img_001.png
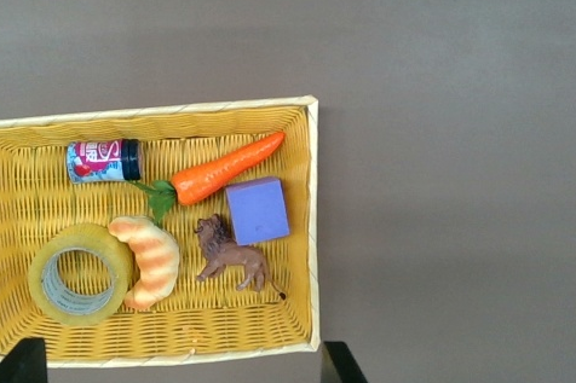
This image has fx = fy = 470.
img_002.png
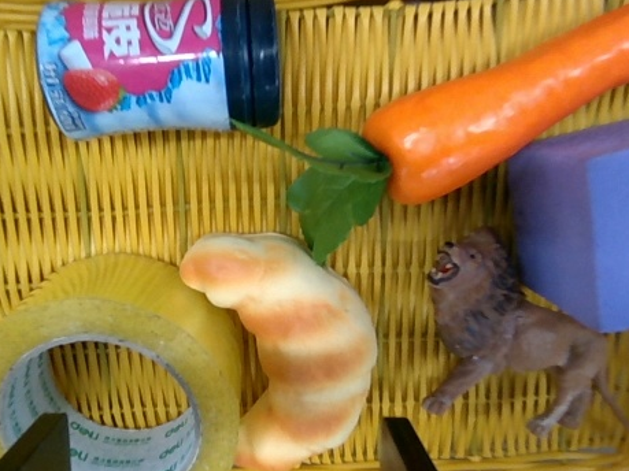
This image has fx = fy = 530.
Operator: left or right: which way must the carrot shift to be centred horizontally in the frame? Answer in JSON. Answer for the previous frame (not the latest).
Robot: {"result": "right"}
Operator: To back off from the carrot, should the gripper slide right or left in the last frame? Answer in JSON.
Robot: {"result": "left"}
